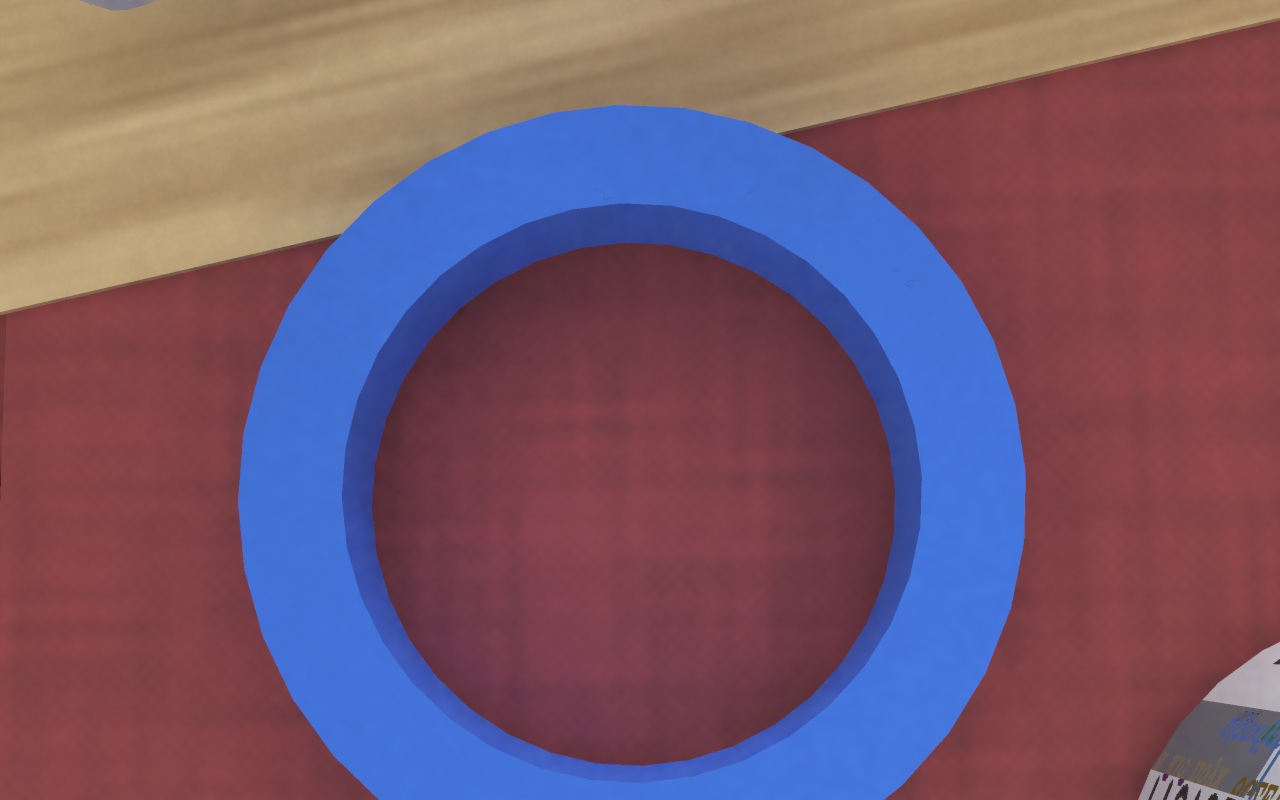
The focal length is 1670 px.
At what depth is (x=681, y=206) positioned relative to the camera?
22.4cm

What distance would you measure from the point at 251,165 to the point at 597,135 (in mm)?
58

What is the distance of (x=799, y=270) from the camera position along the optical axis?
0.230 m

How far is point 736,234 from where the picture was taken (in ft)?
0.753

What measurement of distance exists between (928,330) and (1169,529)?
0.173 feet

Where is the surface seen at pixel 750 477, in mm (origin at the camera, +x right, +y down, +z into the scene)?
(16, 11, 245)

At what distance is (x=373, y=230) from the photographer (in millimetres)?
224

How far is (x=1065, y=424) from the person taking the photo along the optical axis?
246 mm

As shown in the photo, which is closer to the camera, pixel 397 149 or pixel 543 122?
pixel 543 122

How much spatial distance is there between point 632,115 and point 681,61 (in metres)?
0.030

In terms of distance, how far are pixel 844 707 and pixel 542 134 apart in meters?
0.086

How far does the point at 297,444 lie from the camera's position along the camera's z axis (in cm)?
22.0

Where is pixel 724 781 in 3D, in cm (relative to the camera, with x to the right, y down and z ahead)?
(1.1, 4.9, 21.4)

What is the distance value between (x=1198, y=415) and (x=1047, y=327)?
0.025 meters

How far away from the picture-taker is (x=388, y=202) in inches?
8.82

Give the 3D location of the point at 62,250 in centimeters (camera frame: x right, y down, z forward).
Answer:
(-8.6, -2.2, 24.8)

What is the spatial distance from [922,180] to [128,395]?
0.401 feet

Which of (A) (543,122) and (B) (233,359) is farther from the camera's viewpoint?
(B) (233,359)

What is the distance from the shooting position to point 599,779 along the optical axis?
0.708 feet

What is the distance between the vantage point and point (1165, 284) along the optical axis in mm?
248
